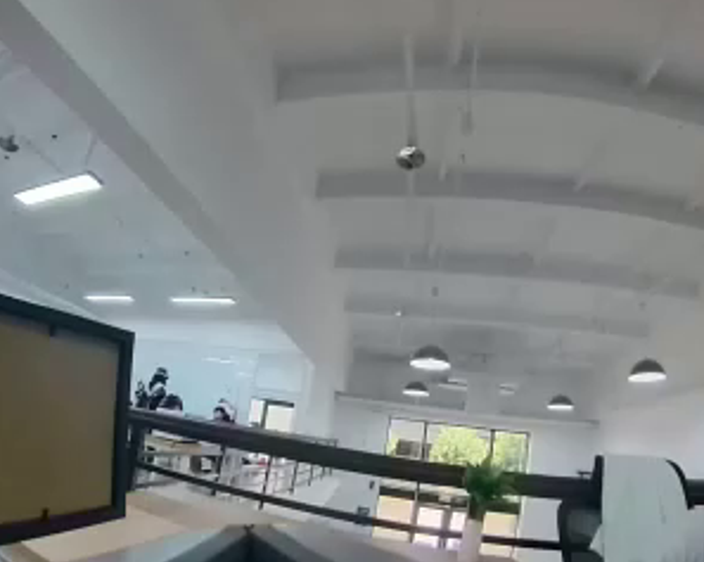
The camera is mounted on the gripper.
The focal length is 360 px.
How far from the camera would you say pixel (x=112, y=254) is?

502.6 cm

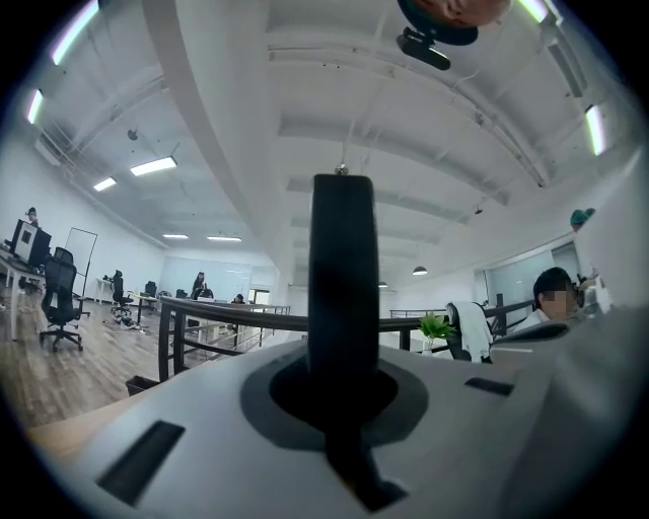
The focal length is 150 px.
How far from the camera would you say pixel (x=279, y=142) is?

209.0 cm

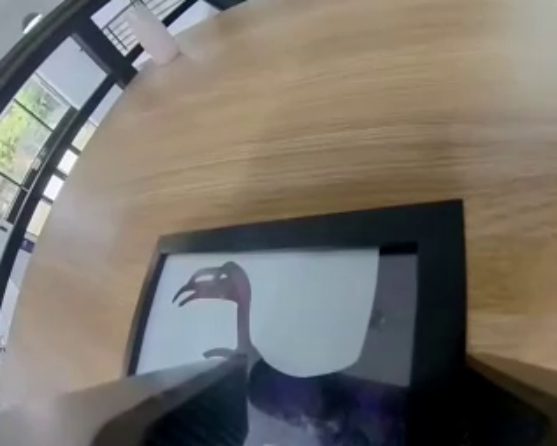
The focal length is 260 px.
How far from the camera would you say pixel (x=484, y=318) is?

9.4 cm

